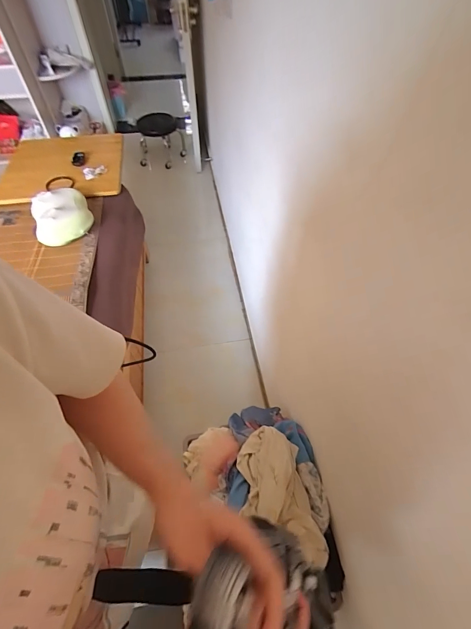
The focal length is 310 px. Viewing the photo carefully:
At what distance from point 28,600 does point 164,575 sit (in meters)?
0.214

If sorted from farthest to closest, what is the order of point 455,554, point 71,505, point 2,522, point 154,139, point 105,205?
point 154,139 > point 105,205 > point 455,554 > point 71,505 > point 2,522

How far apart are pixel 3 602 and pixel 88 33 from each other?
2.610 m

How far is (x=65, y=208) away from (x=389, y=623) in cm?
164.3

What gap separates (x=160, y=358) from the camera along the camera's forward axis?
1592 millimetres

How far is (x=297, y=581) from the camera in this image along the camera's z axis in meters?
0.328

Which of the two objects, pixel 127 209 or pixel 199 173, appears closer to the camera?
pixel 127 209

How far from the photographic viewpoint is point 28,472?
0.194 metres

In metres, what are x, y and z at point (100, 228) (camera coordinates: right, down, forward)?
(-0.650, -0.415, 1.486)

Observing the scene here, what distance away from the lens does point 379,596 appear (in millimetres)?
722

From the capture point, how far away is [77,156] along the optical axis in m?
1.519

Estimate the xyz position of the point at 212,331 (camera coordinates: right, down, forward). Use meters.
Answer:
(-0.126, 0.092, 1.670)

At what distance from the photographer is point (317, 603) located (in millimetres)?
410

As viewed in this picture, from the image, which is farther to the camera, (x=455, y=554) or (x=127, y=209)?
(x=127, y=209)

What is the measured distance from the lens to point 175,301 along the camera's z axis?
1863 mm

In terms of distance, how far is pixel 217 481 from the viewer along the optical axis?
0.839 metres

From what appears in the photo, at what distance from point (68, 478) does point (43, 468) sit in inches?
1.11

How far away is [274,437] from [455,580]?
48.5cm

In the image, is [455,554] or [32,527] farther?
[455,554]

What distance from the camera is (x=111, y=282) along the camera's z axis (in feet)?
4.906

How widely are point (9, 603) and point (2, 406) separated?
0.377 ft

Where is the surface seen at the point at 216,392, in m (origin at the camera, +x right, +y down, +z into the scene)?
(-0.097, 0.397, 1.561)

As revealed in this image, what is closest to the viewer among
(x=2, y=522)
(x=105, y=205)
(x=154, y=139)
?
(x=2, y=522)
